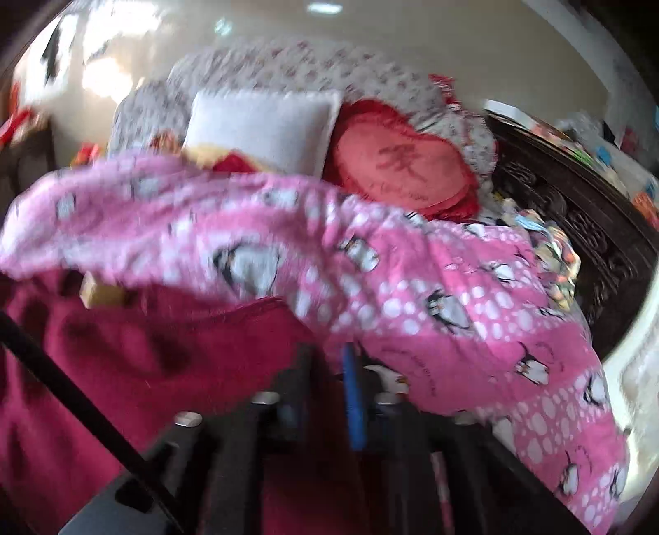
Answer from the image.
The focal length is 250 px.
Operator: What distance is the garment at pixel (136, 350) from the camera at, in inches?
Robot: Roughly 4.2 inches.
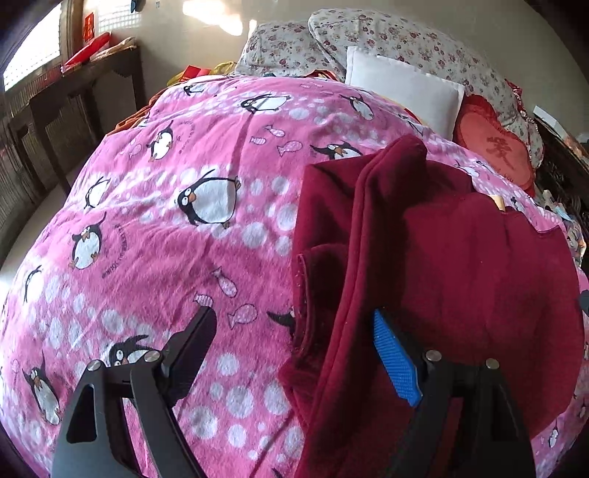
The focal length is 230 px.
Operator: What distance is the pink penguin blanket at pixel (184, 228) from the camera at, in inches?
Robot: Roughly 6.1 inches.
